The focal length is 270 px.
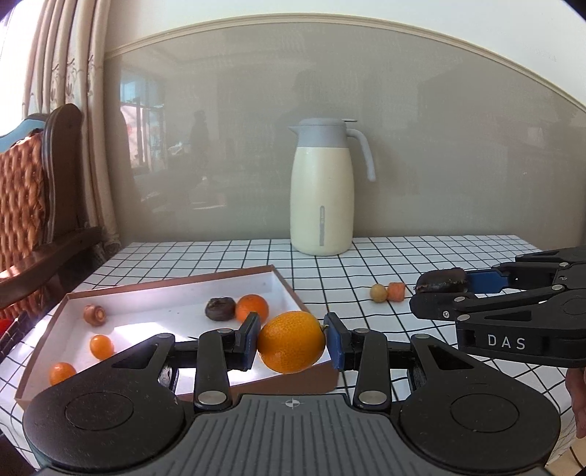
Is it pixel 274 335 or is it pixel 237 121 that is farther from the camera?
pixel 237 121

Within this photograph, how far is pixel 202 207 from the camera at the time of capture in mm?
647

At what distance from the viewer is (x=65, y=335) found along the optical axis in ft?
0.88

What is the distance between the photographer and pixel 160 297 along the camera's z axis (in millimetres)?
358

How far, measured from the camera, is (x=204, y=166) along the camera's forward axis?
2.004ft

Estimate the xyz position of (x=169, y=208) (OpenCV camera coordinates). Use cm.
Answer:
(-31.7, -11.4, 64.5)

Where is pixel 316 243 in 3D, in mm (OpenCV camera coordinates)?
(45, -18, 536)

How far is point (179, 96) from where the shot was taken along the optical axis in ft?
1.79

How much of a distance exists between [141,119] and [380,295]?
2.206 feet

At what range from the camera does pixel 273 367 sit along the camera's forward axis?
125mm

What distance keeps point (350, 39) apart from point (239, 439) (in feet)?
2.38

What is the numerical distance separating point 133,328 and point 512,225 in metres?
1.00

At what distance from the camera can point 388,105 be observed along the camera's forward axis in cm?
56.1

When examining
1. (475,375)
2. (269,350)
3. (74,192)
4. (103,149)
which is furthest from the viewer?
(103,149)

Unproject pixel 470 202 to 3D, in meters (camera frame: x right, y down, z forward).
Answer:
(0.500, -0.141, 0.645)

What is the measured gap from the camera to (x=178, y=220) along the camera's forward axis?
2.156ft

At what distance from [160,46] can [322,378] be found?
0.78 meters

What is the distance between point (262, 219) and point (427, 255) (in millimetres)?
392

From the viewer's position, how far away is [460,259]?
0.52m

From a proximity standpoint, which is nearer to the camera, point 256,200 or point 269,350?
point 269,350

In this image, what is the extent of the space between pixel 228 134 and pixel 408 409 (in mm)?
643

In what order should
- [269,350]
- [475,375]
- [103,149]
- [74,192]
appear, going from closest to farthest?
[475,375] → [269,350] → [74,192] → [103,149]

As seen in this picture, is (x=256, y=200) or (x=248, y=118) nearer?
(x=248, y=118)
